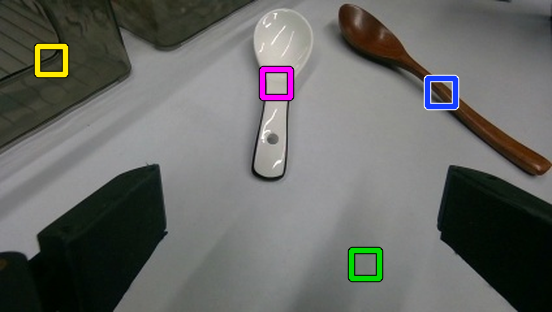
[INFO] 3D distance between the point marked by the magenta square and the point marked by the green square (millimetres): 110
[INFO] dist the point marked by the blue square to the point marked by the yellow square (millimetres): 231
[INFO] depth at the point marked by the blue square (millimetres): 195
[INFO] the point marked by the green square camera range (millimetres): 126
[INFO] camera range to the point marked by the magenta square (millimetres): 171
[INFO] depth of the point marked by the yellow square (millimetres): 134
